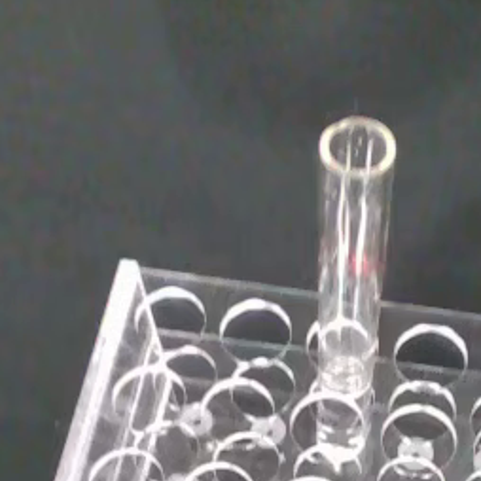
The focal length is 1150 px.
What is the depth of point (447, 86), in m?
0.441
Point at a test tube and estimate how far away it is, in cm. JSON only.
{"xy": [356, 144], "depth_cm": 24.4}
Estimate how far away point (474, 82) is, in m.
0.441
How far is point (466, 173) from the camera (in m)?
0.422
